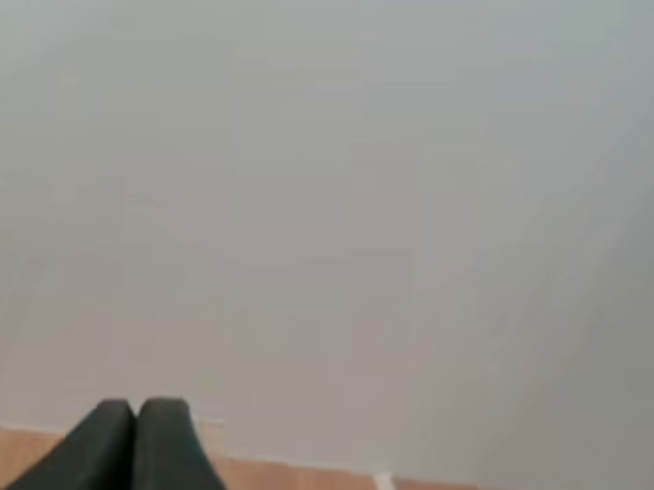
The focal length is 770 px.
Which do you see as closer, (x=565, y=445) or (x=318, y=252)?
(x=318, y=252)

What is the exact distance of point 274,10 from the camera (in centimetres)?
43.8

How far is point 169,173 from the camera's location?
45.5 cm

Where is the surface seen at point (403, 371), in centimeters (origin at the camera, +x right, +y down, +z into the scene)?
(4.8, 8.3, 51.6)

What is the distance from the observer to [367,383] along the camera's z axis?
51.5 centimetres

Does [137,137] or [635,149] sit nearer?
[137,137]

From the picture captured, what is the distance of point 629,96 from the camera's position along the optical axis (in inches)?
19.11

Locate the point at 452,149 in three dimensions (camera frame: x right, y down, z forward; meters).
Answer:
(0.075, -0.058, 0.478)

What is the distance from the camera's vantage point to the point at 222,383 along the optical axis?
500 millimetres

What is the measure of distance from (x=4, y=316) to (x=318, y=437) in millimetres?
220

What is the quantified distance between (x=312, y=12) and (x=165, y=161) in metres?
0.122

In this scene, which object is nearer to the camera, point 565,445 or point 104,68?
point 104,68

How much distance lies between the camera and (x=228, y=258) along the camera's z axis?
0.476 metres

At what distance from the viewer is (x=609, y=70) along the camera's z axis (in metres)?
0.479

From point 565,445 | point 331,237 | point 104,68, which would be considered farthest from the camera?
point 565,445

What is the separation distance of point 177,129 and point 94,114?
0.050 meters

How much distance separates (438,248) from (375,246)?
4.0 cm

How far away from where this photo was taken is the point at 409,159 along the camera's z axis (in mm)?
475

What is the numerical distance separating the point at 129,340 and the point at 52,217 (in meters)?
0.093

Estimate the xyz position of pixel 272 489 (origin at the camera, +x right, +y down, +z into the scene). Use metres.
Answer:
(-0.036, 0.155, 0.490)

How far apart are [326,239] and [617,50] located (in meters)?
0.206

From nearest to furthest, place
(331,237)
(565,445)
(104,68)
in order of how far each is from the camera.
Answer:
(104,68) < (331,237) < (565,445)

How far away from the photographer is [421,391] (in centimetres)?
52.2
